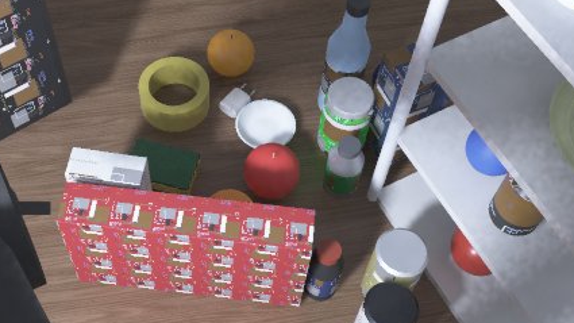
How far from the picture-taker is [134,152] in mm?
1154

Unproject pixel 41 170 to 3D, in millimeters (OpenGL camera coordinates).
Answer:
(-357, -14, -1156)

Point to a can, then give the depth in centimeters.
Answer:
(396, 260), 99.2 centimeters

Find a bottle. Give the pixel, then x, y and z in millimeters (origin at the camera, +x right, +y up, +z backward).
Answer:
[324,270], at (46, -136, -1012)

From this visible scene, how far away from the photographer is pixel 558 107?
84.3cm

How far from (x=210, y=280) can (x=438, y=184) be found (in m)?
0.31

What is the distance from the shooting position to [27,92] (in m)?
1.03

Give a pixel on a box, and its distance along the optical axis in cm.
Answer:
[187, 243], 94.1 cm

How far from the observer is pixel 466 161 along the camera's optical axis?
1.01m

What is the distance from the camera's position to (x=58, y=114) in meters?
1.21

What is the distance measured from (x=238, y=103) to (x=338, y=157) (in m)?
0.20

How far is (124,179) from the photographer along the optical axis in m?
0.96

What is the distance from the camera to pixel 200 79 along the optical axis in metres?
1.20

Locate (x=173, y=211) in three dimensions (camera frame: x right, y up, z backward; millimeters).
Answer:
(-133, -58, -939)

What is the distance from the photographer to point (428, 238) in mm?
1133
